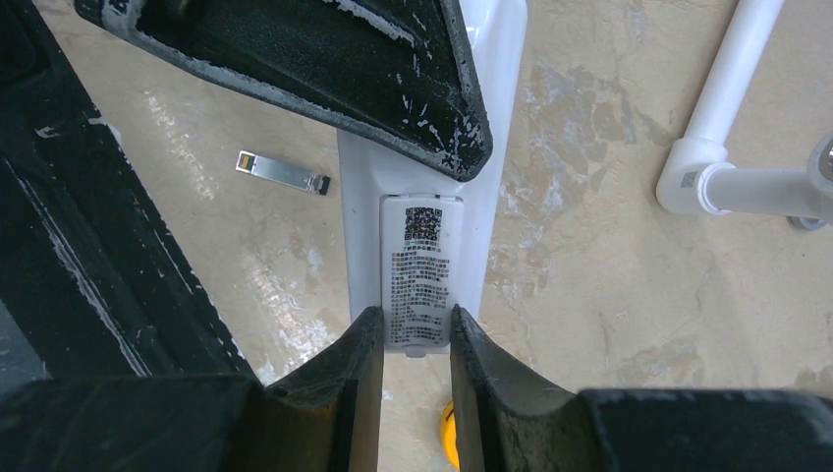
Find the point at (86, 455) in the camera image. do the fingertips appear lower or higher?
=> Higher
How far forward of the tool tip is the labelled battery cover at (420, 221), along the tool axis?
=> Approx. 0.007 m
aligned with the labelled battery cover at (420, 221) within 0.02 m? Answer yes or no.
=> No
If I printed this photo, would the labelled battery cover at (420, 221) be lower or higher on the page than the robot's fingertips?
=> Higher
